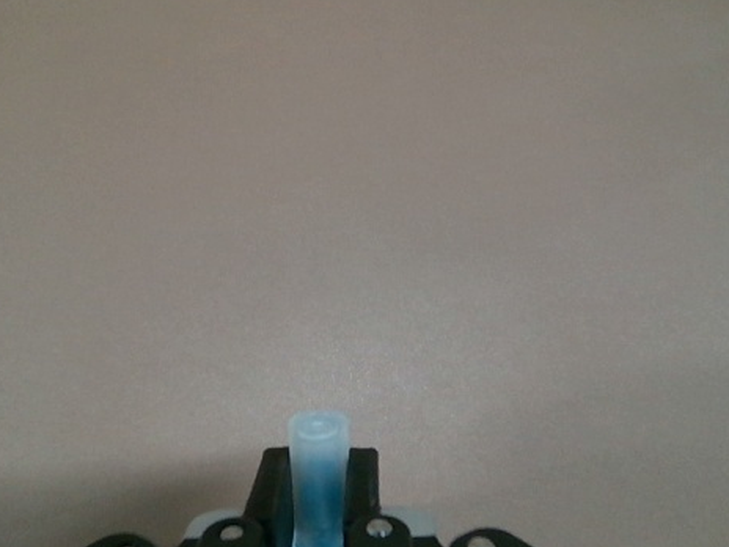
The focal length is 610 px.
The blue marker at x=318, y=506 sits 14.8 centimeters from the camera.
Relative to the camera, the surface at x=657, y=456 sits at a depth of 30.5 centimeters.
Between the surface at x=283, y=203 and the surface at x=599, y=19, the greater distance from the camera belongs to the surface at x=599, y=19.
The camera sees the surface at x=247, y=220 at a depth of 30.1 centimeters.
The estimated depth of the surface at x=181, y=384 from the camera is 27.5 centimeters.
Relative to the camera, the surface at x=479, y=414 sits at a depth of 29.5 centimeters.
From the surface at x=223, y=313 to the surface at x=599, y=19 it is 28.9 centimeters.
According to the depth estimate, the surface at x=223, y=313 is 28.7 centimeters from the camera.
